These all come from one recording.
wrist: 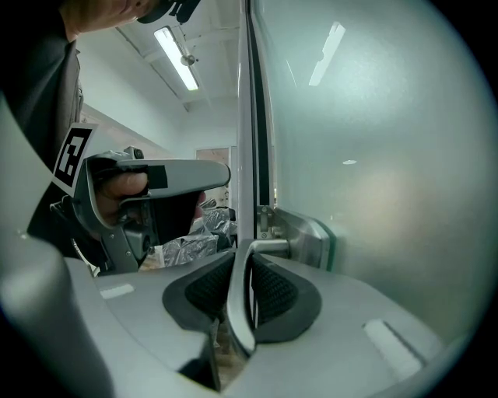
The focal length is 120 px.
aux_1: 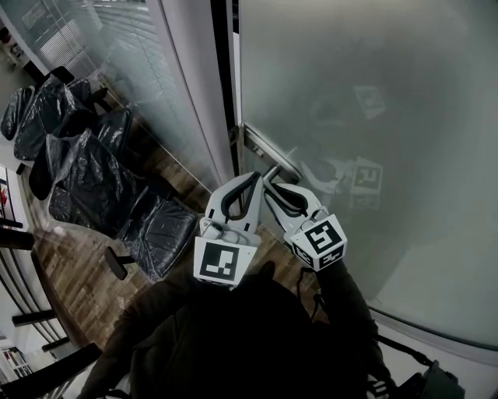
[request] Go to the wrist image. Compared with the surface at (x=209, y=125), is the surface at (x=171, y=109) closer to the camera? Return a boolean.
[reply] true
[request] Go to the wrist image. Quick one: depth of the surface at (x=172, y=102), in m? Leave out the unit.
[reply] 2.50
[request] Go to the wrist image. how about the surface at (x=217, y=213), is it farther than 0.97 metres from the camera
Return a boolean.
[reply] true
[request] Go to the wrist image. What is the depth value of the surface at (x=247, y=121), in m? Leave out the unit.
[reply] 0.23
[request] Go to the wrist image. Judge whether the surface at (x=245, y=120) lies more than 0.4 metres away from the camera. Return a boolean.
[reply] false
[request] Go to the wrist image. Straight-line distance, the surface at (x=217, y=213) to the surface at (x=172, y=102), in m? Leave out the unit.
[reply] 3.59
